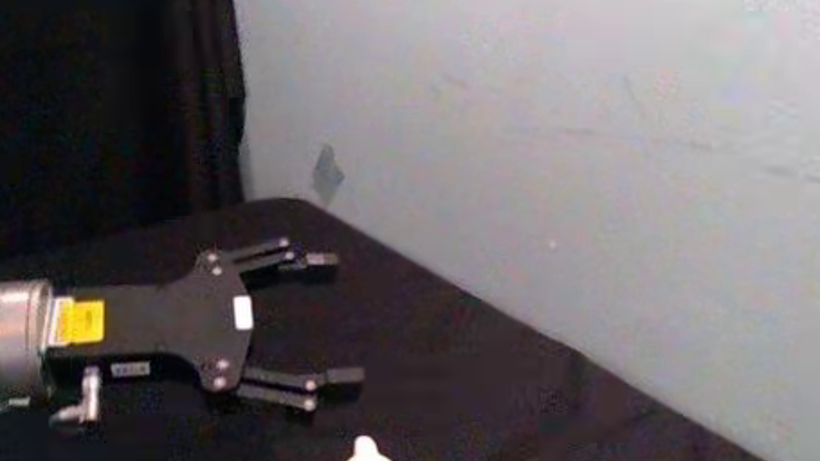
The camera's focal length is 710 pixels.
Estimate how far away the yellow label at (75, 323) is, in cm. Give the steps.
Physical size ≈ 2.1 cm
Edges: (58, 323), (103, 323)
Size in pixels = 103 - 58 = 45 px
Distance = focal length · physical size / size in pixels = 710 · 2.1 / 45 = 33.1 cm
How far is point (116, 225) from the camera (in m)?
0.975
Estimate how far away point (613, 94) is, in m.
0.465
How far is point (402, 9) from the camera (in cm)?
62.3
